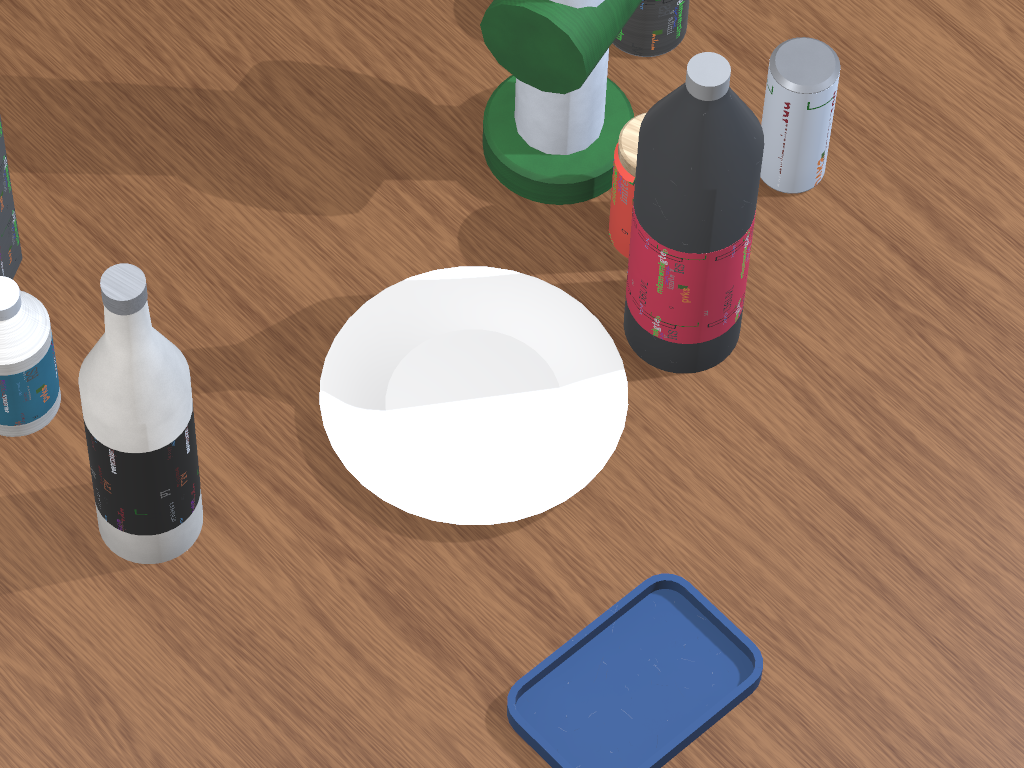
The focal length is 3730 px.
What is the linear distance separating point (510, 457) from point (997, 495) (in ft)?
1.172

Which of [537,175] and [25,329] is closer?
[25,329]

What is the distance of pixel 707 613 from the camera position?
8.710 ft

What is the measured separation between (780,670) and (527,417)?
0.901 ft

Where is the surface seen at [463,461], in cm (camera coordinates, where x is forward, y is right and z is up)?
(272.7, -3.5, -5.7)

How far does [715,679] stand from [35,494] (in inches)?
20.17

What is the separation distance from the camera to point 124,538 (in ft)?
8.709

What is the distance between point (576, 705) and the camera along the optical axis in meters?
2.620

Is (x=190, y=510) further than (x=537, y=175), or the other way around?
(x=537, y=175)

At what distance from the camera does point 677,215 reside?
2615 mm

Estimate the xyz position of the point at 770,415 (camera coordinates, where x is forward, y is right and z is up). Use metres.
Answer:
(2.760, 0.191, -0.023)

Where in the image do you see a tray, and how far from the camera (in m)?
[636, 681], 2.631 m

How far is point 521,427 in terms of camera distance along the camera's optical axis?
9.004 feet

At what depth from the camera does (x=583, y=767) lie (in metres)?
2.593

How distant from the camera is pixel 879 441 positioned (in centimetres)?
274.9

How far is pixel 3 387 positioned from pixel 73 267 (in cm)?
17.0

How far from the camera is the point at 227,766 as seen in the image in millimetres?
2591
